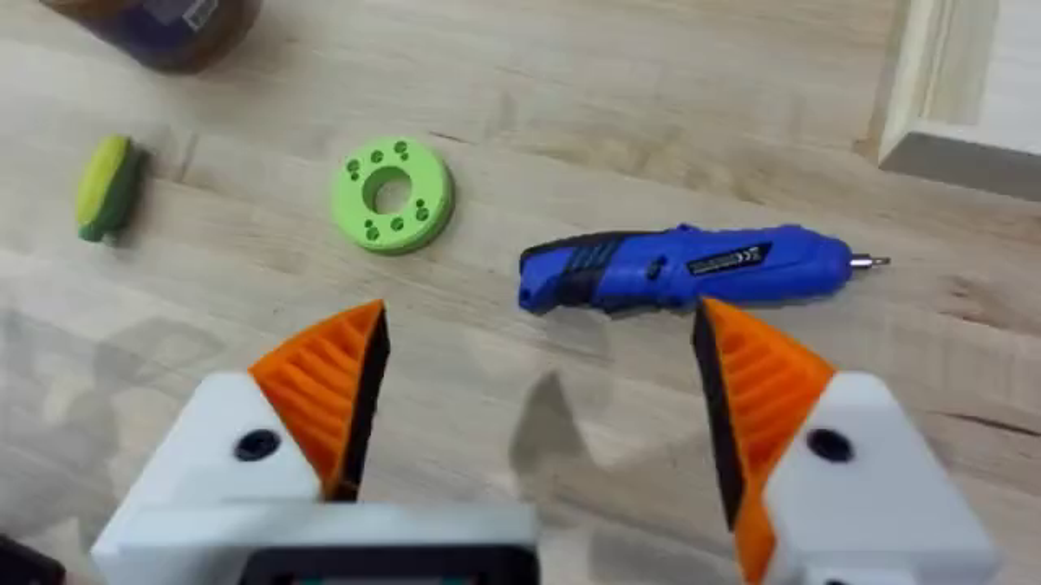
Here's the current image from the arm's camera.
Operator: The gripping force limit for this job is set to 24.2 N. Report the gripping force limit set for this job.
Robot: The gripping force limit is 24.2 N.
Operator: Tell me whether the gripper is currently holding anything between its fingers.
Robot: No, there is nothing held between the gripper's fingers.
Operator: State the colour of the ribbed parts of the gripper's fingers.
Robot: The ribbed parts of the gripper's fingers are orange.
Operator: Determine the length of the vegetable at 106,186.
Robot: 3.5 inches
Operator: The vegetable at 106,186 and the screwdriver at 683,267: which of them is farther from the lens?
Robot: The vegetable
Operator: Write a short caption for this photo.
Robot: An open robot gripper hovers over a wooden surface scattered with a power tool, a ring-shaped part and a few other items.
